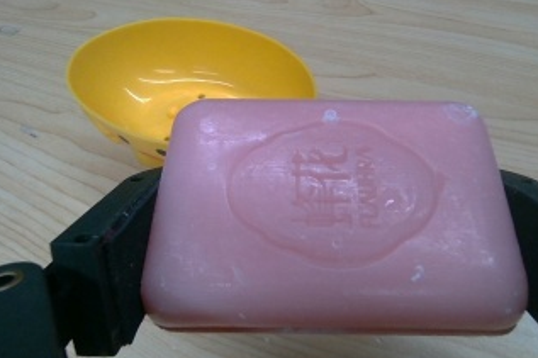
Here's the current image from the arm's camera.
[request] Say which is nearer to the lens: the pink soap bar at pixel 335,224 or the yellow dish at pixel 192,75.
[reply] the pink soap bar
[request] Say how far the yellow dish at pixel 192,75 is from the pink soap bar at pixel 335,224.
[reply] 15.8 centimeters
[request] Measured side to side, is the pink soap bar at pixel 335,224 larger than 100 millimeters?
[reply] nope
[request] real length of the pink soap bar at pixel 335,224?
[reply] 7.3 centimeters
